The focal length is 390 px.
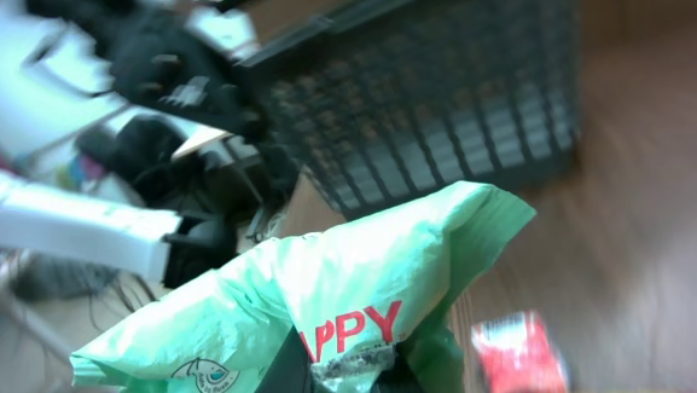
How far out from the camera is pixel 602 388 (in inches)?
11.09

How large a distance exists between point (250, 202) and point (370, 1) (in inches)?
87.27

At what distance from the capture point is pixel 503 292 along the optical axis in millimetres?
386

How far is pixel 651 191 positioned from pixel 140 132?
2398 millimetres

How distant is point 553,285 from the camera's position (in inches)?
14.43

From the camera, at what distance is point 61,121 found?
2.186 metres

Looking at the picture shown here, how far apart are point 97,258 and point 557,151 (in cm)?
51.1

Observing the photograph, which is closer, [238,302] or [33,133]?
[238,302]

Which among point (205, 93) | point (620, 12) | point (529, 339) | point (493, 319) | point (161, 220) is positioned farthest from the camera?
point (620, 12)

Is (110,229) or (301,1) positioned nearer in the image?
(110,229)

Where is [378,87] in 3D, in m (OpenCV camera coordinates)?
(0.034, -0.122, 0.438)

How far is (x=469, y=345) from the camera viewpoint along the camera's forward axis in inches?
13.96

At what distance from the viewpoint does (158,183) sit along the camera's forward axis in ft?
7.527

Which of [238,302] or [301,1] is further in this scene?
[301,1]

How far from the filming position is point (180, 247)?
0.374 meters

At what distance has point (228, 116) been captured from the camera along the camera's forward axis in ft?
0.885

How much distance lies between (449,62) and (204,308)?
0.370m

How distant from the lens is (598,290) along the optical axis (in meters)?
0.343

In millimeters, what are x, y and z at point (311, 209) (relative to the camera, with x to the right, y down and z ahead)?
(-68, 24, 710)

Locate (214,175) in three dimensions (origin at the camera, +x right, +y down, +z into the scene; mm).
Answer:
(-826, -126, 2398)

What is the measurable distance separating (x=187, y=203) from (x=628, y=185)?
235.4cm

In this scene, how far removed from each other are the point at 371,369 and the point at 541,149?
0.461 m

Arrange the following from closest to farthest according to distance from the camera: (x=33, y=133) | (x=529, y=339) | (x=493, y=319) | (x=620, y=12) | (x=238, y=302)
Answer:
(x=238, y=302)
(x=529, y=339)
(x=493, y=319)
(x=620, y=12)
(x=33, y=133)
